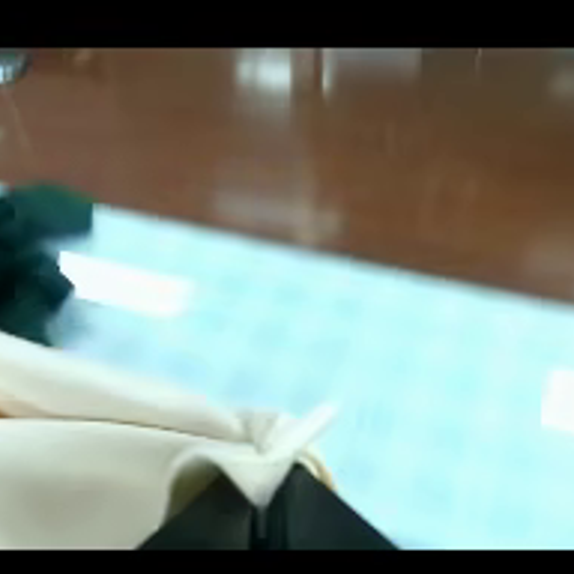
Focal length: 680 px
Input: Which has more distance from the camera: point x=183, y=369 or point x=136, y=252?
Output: The more distant is point x=136, y=252.
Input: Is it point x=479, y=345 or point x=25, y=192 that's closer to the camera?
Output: point x=479, y=345
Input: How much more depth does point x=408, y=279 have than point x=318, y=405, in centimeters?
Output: Close to 12.4 cm.
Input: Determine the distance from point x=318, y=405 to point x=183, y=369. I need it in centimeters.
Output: Around 16.5 cm, point to point.
